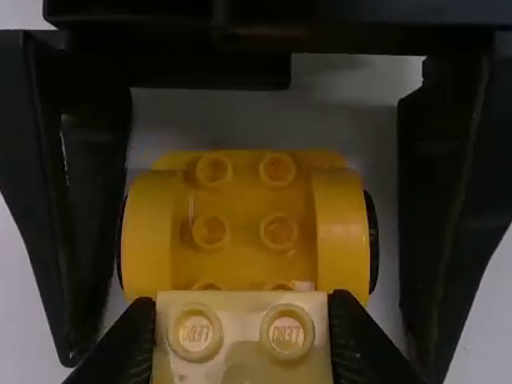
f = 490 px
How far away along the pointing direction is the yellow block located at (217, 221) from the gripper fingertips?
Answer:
Approx. 0.028 meters.
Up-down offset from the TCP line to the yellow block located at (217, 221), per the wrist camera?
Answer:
0.005 meters up.
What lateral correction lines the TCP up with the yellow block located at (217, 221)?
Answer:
0.006 meters left.
